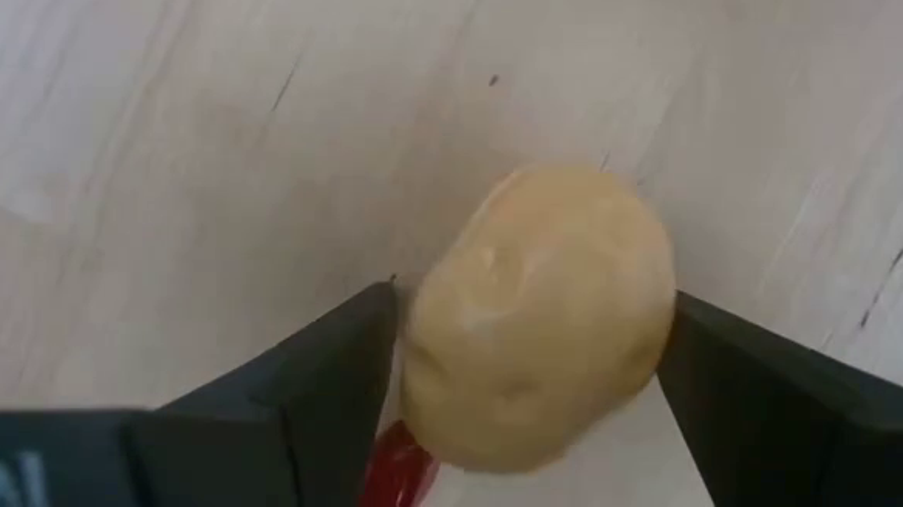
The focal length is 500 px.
What's the horizontal offset of the tan potato at (537,328) from the tool tip in this view? Answer in a sentence. My estimate is 0.2 cm right.
